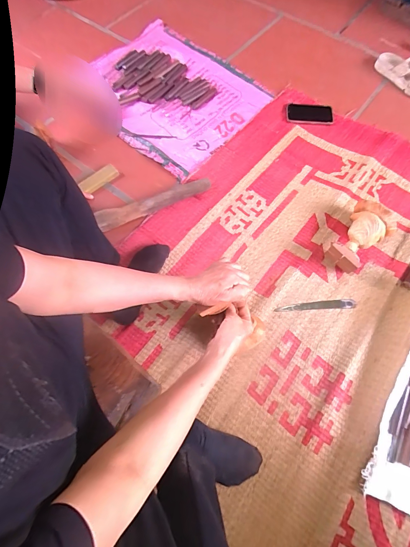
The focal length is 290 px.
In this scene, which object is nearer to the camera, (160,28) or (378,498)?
(378,498)

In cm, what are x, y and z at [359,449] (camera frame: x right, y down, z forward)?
(30.8, 34.6, 58.5)

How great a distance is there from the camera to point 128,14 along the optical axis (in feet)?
3.323

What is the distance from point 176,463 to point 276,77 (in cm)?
117.0

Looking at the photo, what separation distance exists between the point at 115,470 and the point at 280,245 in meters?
0.584

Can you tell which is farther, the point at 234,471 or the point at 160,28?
the point at 160,28

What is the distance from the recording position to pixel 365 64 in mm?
915

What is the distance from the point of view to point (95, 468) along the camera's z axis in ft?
1.086

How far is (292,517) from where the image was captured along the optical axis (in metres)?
0.568

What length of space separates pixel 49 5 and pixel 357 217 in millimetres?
1313

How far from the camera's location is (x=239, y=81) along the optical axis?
92.1 centimetres

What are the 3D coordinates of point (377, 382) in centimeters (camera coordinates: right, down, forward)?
(37.8, 23.6, 62.9)

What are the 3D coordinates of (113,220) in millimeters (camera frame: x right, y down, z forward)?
(-234, -139, 767)

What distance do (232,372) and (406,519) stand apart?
1.332 ft

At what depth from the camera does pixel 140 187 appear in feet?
2.766

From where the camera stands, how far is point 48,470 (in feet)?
0.837

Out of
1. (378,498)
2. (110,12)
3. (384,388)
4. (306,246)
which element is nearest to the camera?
(378,498)

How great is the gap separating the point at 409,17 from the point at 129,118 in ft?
3.476

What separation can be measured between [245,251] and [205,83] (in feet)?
1.977

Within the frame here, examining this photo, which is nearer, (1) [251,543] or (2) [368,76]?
(1) [251,543]

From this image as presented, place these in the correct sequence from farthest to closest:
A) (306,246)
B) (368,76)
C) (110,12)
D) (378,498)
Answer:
(110,12), (368,76), (306,246), (378,498)

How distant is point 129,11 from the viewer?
39.94 inches

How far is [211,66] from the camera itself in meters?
0.939
